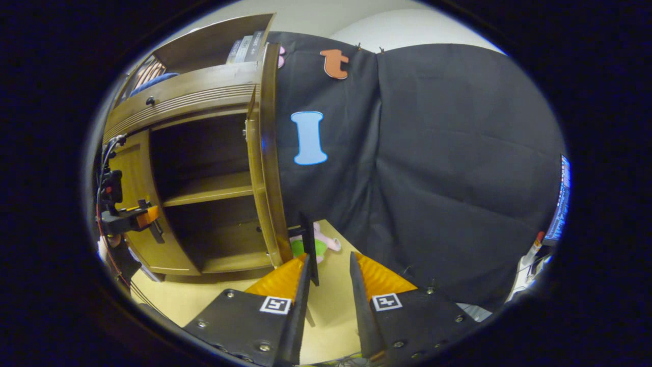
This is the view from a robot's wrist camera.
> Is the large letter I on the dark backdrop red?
No, the letter I is light blue.
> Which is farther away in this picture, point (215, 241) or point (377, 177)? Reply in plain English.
The farther one is point (377, 177).
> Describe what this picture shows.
A fisheye view shows a gripper with orange-and-black fingers in front of an open wooden cabinet, beside a black fabric backdrop with a blue letter I and an orange letter t on it.
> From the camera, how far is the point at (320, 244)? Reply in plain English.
It's about 59.5 cm away.
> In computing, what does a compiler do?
A compiler translates source code written by a programmer into a lower-level form, such as machine code, that a computer can run.
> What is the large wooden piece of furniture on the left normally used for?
It is normally used for storing things on its shelves and behind its doors.
